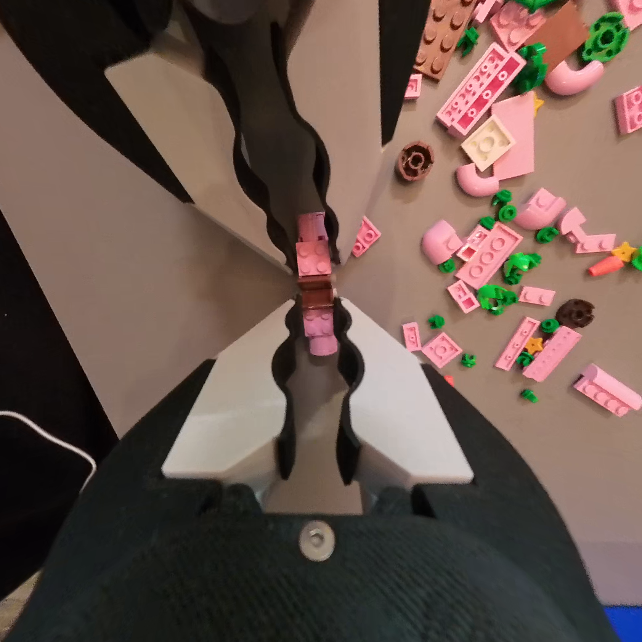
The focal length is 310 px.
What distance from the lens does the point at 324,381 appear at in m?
0.192

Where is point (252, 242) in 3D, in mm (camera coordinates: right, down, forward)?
(-28, -32, 128)

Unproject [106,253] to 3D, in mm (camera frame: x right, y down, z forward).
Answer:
(-124, -38, 178)

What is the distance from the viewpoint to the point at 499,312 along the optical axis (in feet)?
0.537

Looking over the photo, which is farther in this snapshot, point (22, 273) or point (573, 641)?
point (22, 273)

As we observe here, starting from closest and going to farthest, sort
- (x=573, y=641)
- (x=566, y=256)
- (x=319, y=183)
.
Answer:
(x=573, y=641)
(x=319, y=183)
(x=566, y=256)

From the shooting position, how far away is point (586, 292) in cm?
16.3

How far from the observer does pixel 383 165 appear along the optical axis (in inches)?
6.02

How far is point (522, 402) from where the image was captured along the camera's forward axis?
185mm

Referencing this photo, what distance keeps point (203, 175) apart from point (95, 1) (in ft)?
0.135

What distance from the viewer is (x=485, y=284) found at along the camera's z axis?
0.163 metres

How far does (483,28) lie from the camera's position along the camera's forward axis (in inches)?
5.25

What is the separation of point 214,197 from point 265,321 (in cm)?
4.7

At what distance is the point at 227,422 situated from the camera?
0.074 metres

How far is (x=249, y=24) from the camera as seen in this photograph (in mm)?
139

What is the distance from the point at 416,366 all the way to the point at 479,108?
12.1 cm

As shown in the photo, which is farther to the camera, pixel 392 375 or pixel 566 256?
pixel 566 256

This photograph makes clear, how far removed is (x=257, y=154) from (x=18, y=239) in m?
0.151

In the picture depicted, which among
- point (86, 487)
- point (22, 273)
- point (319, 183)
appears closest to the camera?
point (86, 487)

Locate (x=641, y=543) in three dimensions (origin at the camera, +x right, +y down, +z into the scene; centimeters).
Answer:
(22.1, 15.4, 20.9)

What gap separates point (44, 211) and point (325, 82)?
0.589 feet

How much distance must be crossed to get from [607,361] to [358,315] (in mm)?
158

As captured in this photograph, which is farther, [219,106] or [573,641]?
[219,106]
